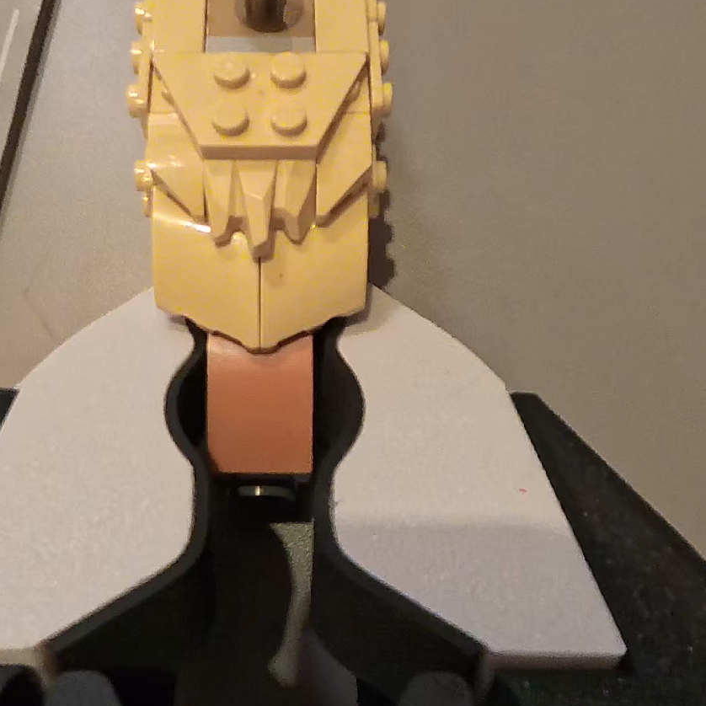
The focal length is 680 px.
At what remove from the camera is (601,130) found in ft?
0.533

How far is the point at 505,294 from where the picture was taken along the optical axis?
6.01 inches

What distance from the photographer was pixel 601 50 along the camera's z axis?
167 millimetres

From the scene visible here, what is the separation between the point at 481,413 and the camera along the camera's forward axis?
9.4 cm

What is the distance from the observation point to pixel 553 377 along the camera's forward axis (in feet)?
0.491

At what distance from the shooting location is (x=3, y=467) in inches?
3.02
